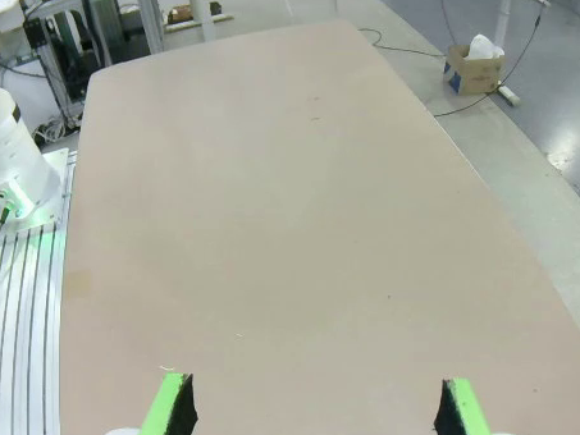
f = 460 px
Q1. Let me know the depth of pixel (45, 127). I need it in cm. Leave out the unit.
A1. 228.3

Q2. Let me know the depth of pixel (307, 321). I need it in cm. Leave out the unit.
A2. 50.1

Q3. Let me know the depth of pixel (482, 159). I need it in cm. Leave out the unit.
A3. 202.0

Q4. Let me know the depth of pixel (223, 320). I need it in cm. Leave out the unit.
A4. 50.9

